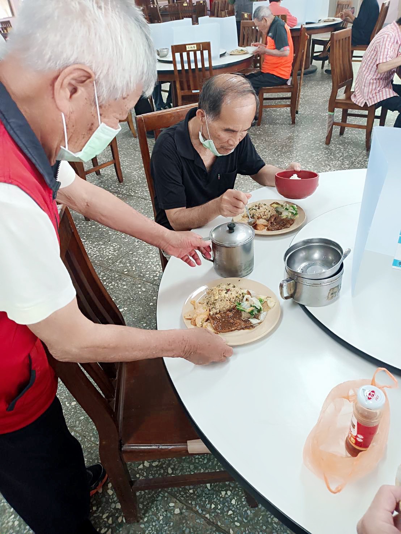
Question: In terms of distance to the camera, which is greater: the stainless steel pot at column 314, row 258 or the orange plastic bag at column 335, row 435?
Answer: the stainless steel pot

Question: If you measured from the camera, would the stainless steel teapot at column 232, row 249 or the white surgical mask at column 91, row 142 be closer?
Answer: the white surgical mask

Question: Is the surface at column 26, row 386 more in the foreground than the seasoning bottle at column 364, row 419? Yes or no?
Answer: no

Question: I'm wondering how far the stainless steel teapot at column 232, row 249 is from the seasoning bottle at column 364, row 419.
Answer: 58.3cm

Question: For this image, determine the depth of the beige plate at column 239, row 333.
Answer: 118.8cm

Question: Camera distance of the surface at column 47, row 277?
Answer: 89.8cm

